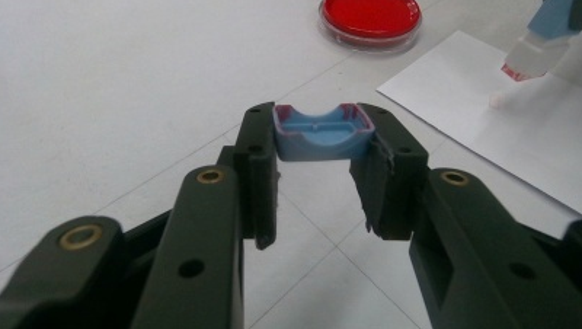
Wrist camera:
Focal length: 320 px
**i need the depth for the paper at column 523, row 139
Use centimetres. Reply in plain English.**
The z-distance from the camera to the paper at column 523, row 139 is 18.6 centimetres.

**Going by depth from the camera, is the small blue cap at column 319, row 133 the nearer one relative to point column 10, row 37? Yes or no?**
Yes

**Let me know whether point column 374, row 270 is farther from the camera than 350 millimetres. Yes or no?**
No

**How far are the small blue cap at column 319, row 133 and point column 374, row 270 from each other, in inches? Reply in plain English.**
distance from the small blue cap at column 319, row 133 to point column 374, row 270 is roughly 3.6 inches

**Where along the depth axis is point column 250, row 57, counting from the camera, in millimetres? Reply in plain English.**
Along the camera's viewing axis, point column 250, row 57 is 232 millimetres out.

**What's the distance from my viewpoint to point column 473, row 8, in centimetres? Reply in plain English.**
The estimated depth of point column 473, row 8 from the camera is 27.3 centimetres.

